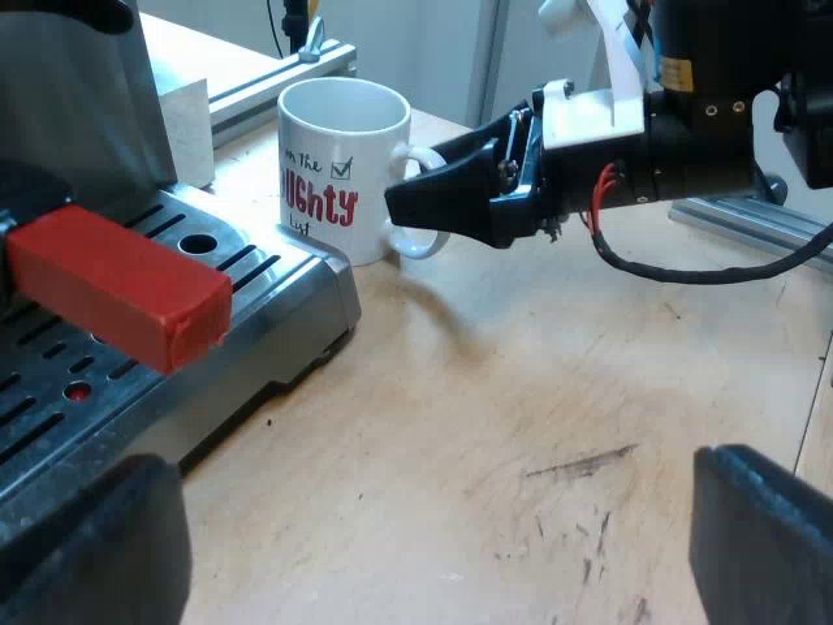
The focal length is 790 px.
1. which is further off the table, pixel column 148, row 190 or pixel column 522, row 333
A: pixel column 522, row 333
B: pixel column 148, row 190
B
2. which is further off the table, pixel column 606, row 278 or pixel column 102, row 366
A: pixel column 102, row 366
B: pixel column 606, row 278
A
